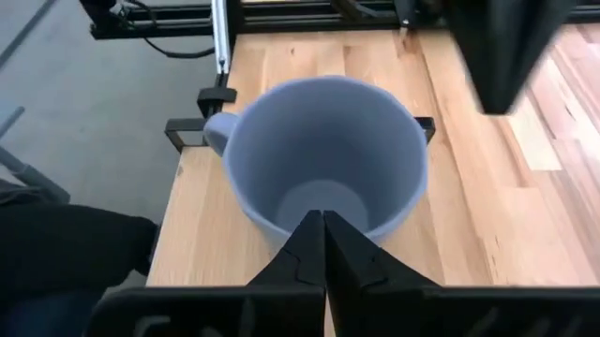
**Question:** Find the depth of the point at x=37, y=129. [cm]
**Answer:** Maybe 162.0cm.

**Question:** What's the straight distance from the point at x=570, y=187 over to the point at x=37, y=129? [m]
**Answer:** They're about 2.152m apart.

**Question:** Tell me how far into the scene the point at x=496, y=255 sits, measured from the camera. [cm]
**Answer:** It's 34.3cm away.

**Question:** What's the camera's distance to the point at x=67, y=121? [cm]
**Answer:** It's roughly 164.1cm from the lens.

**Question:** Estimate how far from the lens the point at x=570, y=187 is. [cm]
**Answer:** It's about 38.3cm away.

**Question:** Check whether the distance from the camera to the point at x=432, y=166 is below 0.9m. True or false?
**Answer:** True

